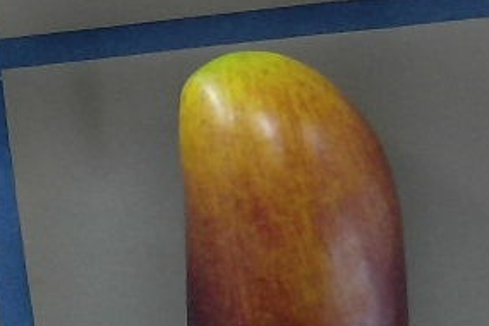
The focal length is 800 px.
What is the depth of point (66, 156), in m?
0.252
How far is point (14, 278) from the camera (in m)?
0.255
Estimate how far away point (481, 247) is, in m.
0.255
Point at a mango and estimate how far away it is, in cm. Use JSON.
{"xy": [294, 266], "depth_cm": 20.4}
